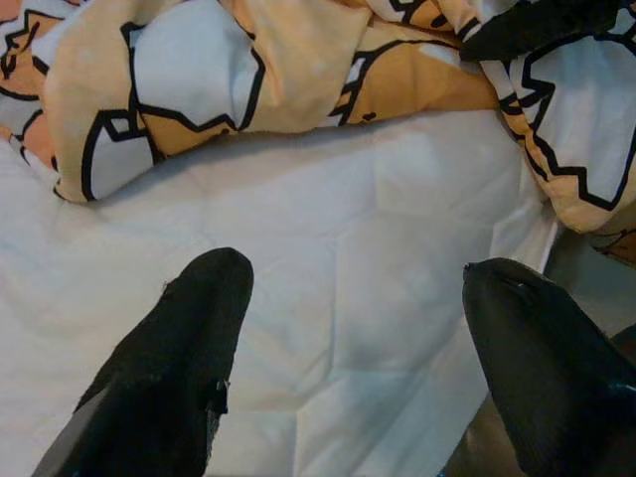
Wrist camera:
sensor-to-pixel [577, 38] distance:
0.27 meters
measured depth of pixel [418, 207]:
0.29 meters
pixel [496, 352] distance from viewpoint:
0.08 meters
